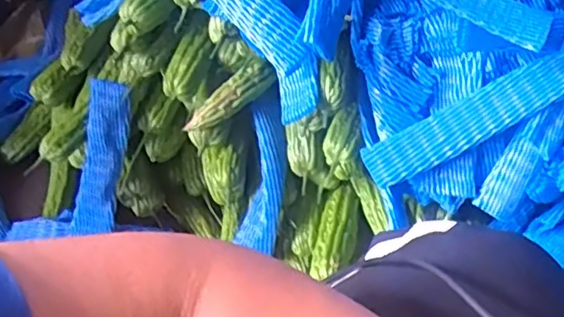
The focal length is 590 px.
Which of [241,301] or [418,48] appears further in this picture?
[418,48]

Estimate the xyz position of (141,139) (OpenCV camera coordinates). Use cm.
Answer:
(-18.9, -2.8, 82.6)

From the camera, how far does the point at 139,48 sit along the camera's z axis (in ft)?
2.437

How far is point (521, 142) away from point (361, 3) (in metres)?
0.230

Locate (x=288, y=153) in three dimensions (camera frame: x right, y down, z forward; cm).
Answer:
(1.0, -0.7, 76.4)

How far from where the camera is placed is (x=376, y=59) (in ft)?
2.070

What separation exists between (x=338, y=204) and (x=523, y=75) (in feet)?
1.001

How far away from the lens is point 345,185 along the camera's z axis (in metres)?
0.804

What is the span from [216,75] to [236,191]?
6.17 inches

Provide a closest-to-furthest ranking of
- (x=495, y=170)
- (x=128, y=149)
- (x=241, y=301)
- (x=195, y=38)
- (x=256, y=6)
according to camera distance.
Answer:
(x=241, y=301), (x=256, y=6), (x=495, y=170), (x=195, y=38), (x=128, y=149)

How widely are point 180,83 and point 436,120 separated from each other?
1.051 feet

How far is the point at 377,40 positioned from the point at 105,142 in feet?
1.290

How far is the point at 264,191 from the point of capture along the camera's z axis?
0.776 m

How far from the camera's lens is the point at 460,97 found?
633 mm

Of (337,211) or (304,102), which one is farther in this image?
(337,211)

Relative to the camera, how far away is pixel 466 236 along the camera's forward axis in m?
0.399

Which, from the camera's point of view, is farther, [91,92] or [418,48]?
[91,92]

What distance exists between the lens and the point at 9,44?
121.1cm

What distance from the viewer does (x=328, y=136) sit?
72.4 centimetres

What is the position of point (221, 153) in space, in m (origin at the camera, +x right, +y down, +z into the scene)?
(-0.077, -0.007, 0.780)

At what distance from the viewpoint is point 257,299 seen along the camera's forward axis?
26.6 centimetres

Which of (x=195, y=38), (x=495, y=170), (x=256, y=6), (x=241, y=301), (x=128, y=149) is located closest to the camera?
(x=241, y=301)

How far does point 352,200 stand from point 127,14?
370 millimetres
